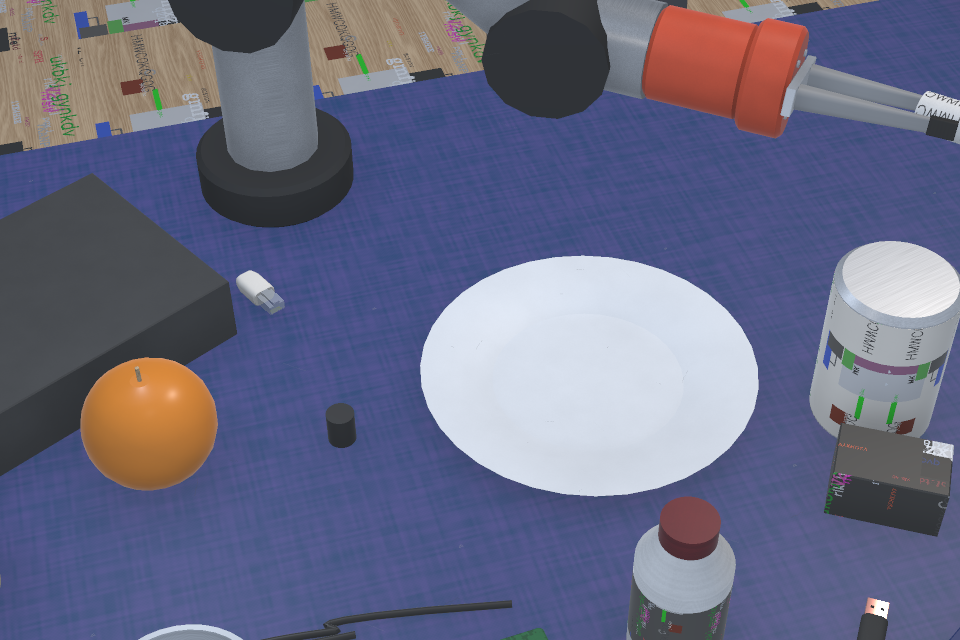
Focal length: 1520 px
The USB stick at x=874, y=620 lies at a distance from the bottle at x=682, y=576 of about 13.6 centimetres.
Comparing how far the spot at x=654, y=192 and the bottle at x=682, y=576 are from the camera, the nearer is the bottle at x=682, y=576.
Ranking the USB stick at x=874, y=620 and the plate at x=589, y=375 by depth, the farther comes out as the plate.
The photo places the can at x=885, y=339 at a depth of 85.7 centimetres.
